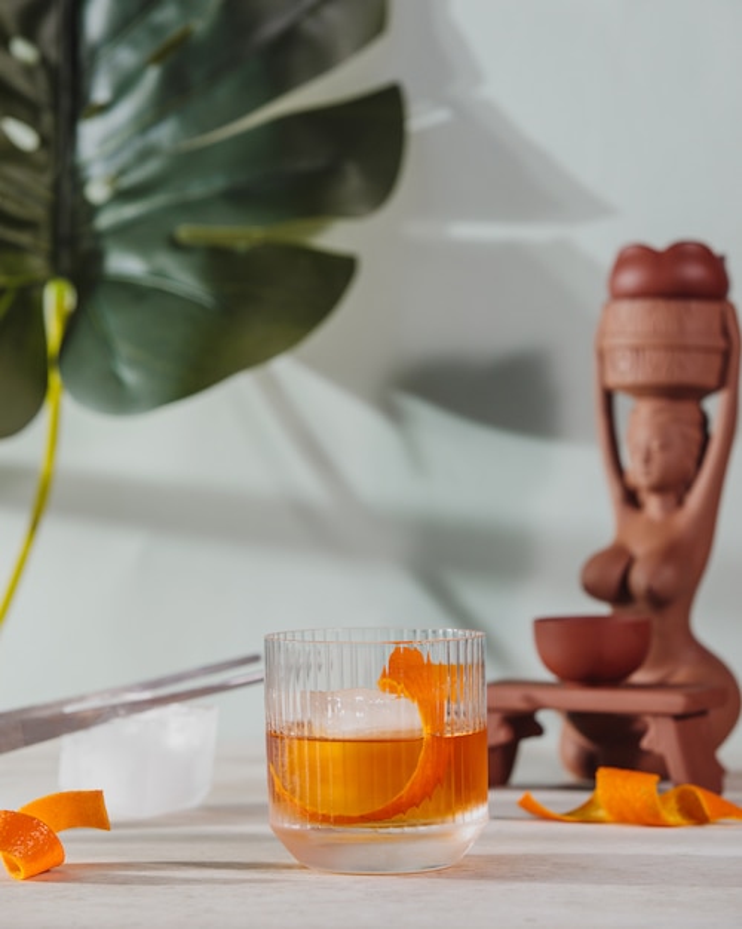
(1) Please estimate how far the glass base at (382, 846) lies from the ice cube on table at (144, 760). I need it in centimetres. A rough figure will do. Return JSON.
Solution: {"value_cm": 18}
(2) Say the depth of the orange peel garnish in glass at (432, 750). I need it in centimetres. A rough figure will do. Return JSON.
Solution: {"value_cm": 71}
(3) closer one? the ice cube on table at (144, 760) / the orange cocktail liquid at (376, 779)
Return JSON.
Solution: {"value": "orange cocktail liquid"}
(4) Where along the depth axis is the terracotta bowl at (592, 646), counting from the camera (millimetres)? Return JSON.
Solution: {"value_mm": 883}
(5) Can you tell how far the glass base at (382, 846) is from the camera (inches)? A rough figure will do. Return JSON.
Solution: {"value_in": 28}
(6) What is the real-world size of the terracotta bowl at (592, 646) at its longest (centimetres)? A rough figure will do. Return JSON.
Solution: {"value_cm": 5}
